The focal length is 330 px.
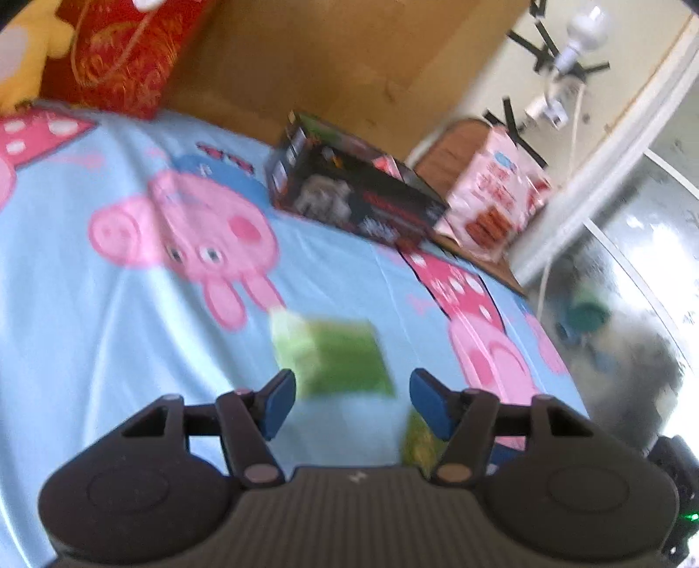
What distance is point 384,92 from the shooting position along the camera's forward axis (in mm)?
433

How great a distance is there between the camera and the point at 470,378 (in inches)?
11.70

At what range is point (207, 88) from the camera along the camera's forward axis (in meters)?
0.362

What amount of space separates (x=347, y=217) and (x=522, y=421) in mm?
286

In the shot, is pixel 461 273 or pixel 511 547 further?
pixel 461 273

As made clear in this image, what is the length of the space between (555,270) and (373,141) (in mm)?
543

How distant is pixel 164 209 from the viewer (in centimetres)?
21.0

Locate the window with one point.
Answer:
[655, 244]

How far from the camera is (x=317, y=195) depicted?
30.6cm

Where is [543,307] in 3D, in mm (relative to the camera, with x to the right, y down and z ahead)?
(462, 18, 718)

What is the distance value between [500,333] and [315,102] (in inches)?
17.08

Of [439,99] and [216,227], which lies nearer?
[216,227]

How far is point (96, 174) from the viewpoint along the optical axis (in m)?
0.184

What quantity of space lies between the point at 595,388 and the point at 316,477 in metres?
0.761

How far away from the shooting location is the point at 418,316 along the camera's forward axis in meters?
0.318

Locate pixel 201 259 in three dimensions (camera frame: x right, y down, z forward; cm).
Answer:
(-10.7, -2.8, 20.4)

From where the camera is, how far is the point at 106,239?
0.525 feet
